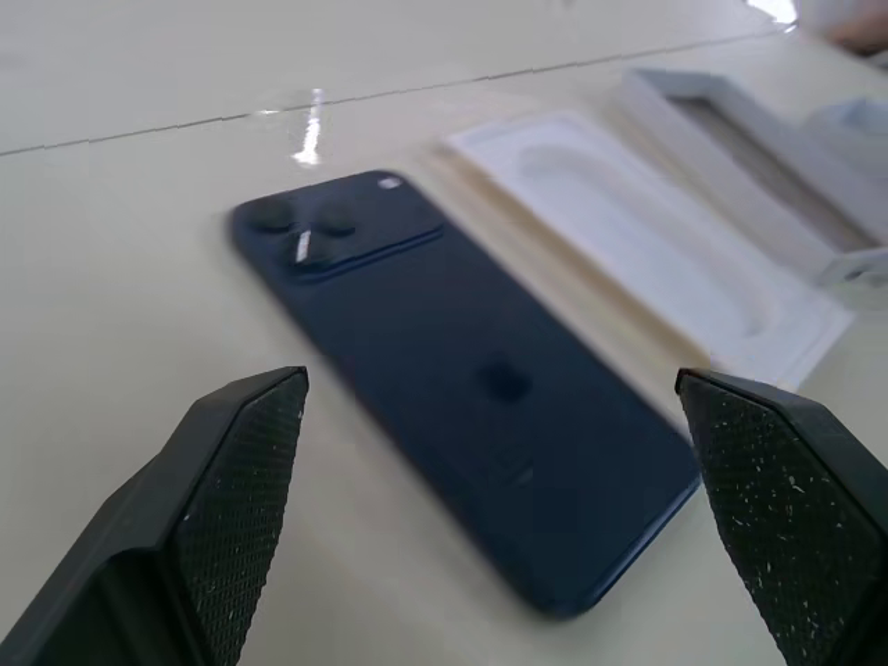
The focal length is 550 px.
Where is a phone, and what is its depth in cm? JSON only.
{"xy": [552, 464], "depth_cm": 15.0}
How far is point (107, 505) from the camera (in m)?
0.06
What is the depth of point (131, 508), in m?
0.06
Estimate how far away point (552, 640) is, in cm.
13.2
